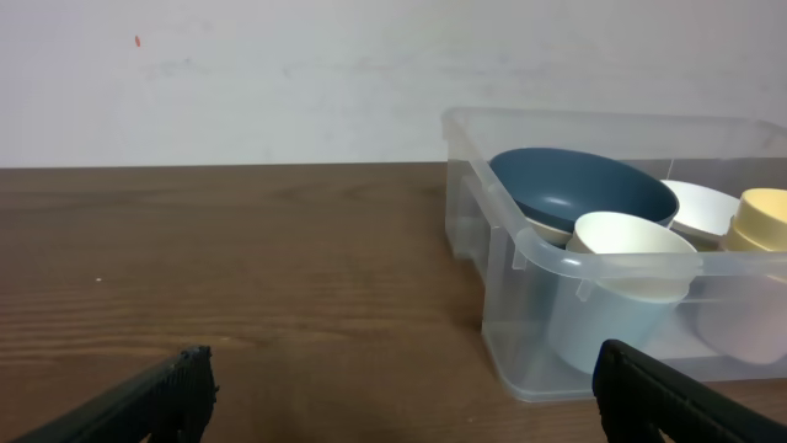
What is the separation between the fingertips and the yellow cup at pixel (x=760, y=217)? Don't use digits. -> Thirty-one centimetres.
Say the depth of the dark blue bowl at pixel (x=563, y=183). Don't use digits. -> Forty-four centimetres.
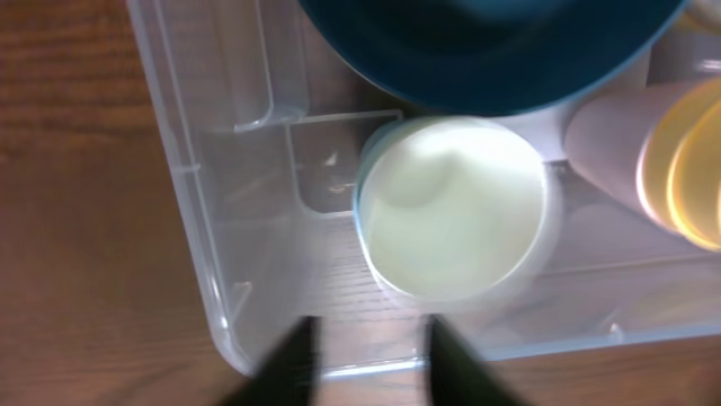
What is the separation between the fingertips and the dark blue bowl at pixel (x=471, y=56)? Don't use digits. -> Seventeen centimetres.
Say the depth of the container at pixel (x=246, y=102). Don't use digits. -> Twenty-three centimetres.
